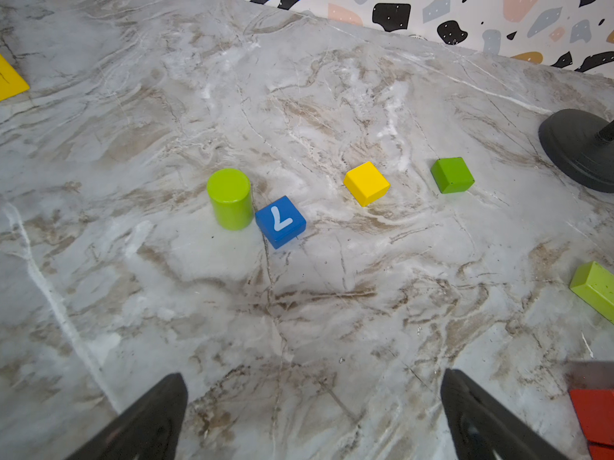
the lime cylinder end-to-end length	1.7 inches
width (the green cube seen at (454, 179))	1.3 inches
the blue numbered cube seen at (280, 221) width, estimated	1.3 inches
